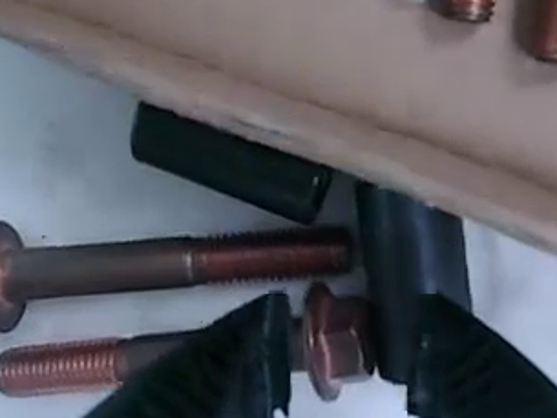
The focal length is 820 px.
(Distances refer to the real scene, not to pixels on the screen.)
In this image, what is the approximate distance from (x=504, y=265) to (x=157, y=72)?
7.5cm

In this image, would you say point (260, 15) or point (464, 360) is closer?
point (464, 360)

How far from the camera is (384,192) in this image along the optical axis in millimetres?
145

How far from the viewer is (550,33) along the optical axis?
140 mm

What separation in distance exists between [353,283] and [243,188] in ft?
0.098

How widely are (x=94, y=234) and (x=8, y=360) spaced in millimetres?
30

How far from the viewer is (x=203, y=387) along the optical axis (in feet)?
0.366

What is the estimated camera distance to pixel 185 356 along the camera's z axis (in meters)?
0.118

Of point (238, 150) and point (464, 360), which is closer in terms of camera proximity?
point (464, 360)

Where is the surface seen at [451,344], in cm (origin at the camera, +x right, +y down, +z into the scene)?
(2.5, 2.0, 11.9)

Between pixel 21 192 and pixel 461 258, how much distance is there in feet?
0.303

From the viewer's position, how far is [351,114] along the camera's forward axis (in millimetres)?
155

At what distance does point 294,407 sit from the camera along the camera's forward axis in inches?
6.59

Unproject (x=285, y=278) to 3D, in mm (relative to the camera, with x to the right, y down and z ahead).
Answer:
(1, 13, 160)

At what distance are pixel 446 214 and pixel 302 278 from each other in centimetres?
3.2

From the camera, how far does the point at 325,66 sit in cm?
15.6

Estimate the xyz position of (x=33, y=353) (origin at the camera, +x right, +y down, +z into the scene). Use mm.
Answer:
(-48, 29, 167)

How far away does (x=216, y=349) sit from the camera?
0.120 meters

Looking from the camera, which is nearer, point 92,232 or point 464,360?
point 464,360

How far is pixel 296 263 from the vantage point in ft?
0.511

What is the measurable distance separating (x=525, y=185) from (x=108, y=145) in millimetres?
84
